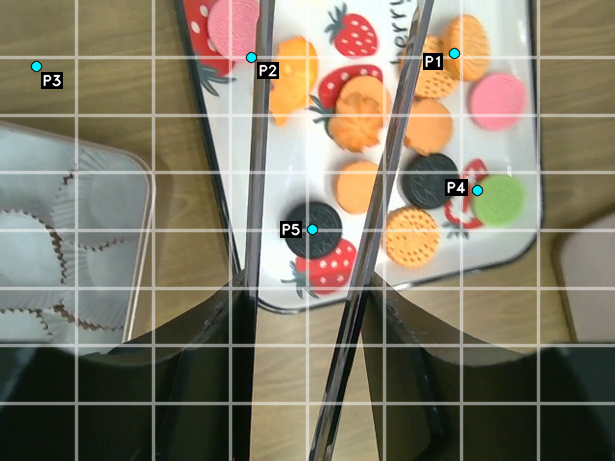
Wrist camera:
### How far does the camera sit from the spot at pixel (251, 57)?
10.7 inches

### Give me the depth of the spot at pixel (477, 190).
12.3 inches

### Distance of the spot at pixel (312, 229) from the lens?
11.5 inches

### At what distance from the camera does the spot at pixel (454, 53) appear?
10.8 inches

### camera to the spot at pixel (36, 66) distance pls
10.2 inches

